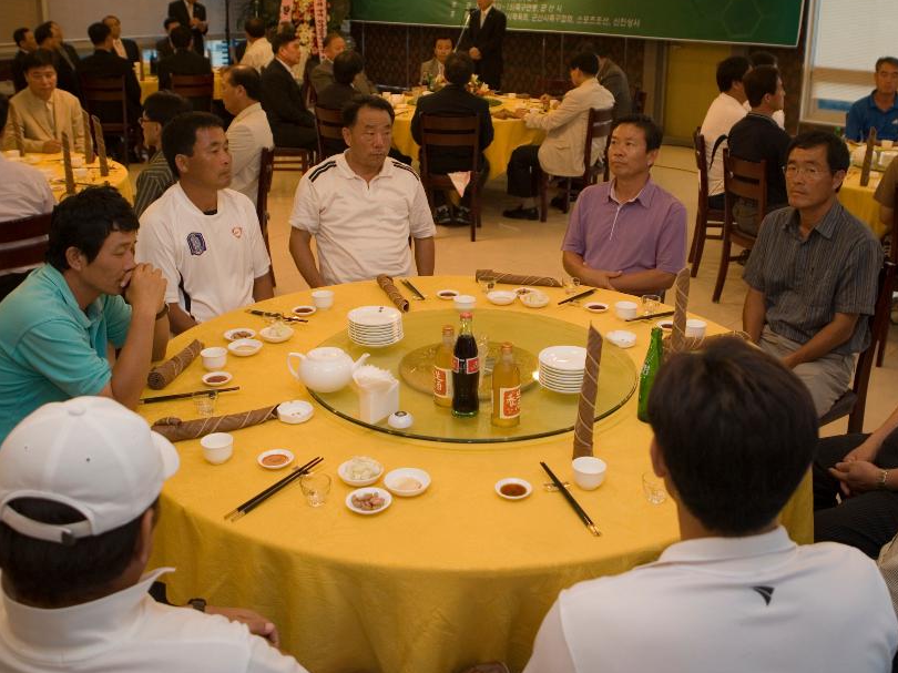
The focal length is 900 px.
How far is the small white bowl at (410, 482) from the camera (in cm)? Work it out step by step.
Edges: (383, 482), (431, 482)
Physical size ≈ 10.1 cm
Size in pixels = 431 − 383 = 48 px
Distance = focal length × physical size / size in pixels = 900 × 10.1 / 48 = 189.4 cm
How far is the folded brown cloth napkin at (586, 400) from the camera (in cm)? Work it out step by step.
Edges: (593, 325), (581, 457)
Physical size ≈ 29.1 cm
Size in pixels = √((593 − 581)² + (457 − 325)²) = 133 px
Distance = focal length × physical size / size in pixels = 900 × 29.1 / 133 = 196.9 cm
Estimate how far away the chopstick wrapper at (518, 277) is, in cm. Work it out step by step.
Edges: (475, 274), (562, 285)
Physical size ≈ 31.8 cm
Size in pixels = √((562 − 475)² + (285 − 274)²) = 88 px
Distance = focal length × physical size / size in pixels = 900 × 31.8 / 88 = 325.2 cm
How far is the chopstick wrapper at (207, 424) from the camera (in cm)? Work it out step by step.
Edges: (154, 431), (277, 417)
Physical size ≈ 28.8 cm
Size in pixels = √((277 − 154)² + (431 − 417)²) = 124 px
Distance = focal length × physical size / size in pixels = 900 × 28.8 / 124 = 209.0 cm
